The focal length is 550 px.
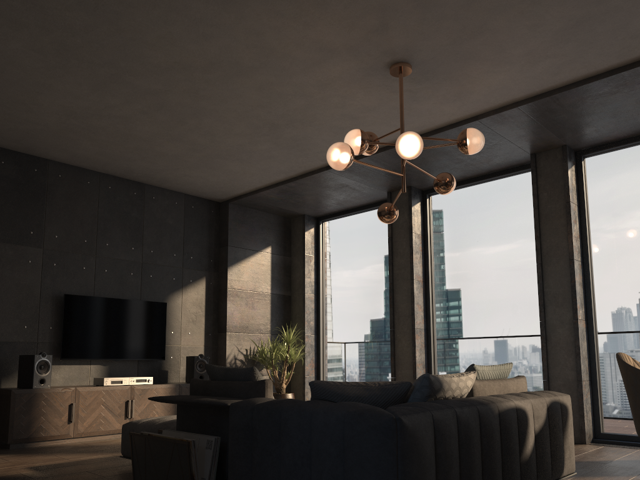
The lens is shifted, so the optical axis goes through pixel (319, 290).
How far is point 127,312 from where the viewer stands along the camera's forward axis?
657cm

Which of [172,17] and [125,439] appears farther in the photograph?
[125,439]

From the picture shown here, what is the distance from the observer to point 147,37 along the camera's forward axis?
3.88 m

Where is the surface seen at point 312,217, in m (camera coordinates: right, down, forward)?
(-0.12, -1.11, 8.40)

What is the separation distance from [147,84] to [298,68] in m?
1.27

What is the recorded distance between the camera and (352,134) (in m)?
4.07

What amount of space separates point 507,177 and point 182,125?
12.1 ft

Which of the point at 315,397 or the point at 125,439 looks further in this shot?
the point at 125,439

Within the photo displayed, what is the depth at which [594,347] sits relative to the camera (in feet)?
18.2

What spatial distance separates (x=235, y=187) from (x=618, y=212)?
4455 millimetres

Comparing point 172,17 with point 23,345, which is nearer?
point 172,17

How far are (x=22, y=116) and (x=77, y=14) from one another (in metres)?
1.90

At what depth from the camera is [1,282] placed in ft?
18.7

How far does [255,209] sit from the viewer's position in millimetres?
8007

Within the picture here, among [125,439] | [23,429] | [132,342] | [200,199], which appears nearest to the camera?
[125,439]

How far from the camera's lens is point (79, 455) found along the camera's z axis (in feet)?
15.6

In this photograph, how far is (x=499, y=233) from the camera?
21.1 ft

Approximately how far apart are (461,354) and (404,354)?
27.1 inches

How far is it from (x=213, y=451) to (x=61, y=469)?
171 centimetres

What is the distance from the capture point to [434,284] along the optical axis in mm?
6964

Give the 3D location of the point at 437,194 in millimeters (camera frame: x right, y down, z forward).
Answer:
(1499, -1235, 7062)

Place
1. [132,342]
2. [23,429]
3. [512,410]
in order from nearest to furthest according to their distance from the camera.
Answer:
[512,410] → [23,429] → [132,342]

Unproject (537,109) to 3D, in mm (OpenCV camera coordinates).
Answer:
(1928, -1606, 4899)
